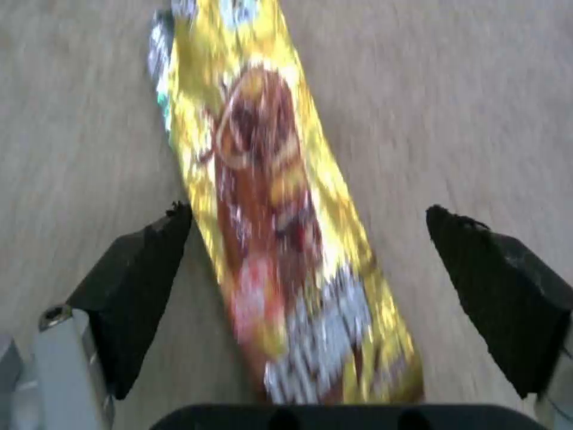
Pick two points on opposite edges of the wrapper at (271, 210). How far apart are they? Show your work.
Actual size ≈ 6.5 cm
Endpoints: (202, 238), (344, 181)
Size in the image = sqrt((344 - 202)^2 + (238 - 181)^2) = 153 px
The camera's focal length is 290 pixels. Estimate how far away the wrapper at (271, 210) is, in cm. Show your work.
Distance = focal length * actual size / size in the image = 290 * 6.5 / 153 = 12.3 cm
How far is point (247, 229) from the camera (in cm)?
11.6
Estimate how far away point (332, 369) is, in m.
0.106
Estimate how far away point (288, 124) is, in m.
0.130
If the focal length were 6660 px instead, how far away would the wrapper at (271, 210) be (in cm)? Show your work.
Distance = focal length * actual size / size in the image = 6660 * 6.5 / 153 = 282.9 cm
